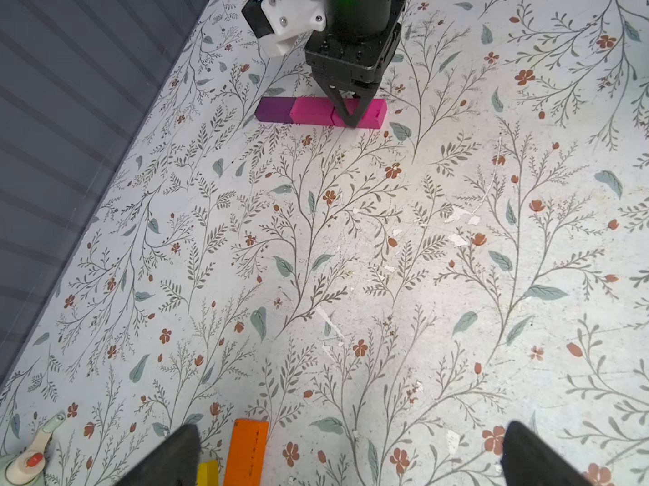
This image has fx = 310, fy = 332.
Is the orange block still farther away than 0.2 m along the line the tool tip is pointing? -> No.
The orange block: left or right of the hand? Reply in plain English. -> Pretty sure it's left.
